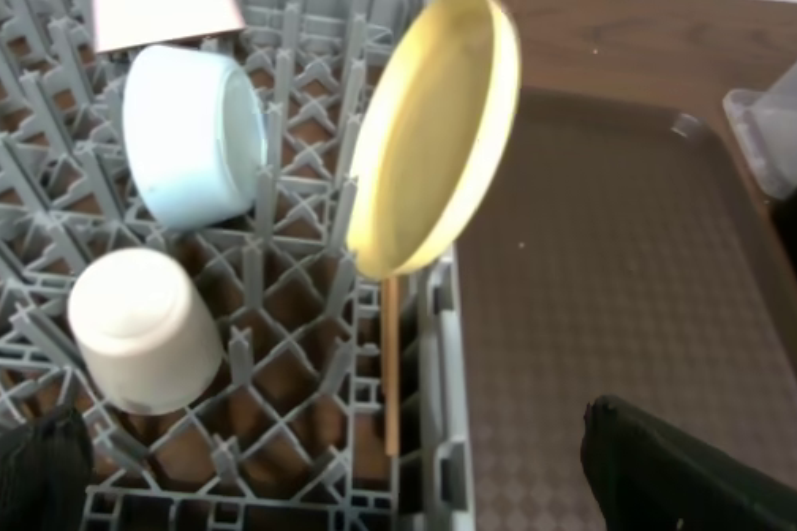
Prompt: What's the distance from the claw tips to the wooden chopstick @ column 389, row 364 in inches?
Response: 9.5 in

